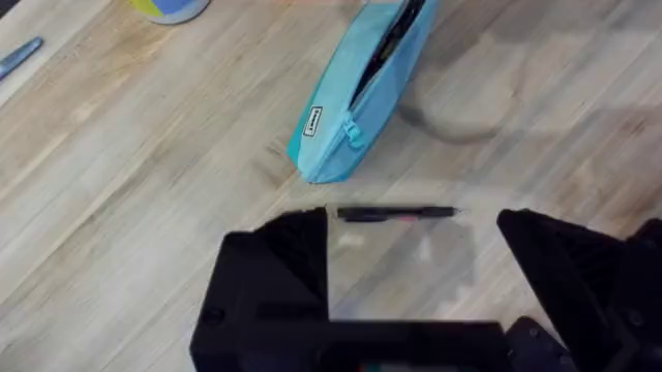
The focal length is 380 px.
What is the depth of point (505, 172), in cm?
42.4
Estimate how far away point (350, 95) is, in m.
0.342
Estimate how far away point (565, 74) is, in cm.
43.3
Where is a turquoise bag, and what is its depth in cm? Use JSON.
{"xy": [350, 106], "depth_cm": 35.2}
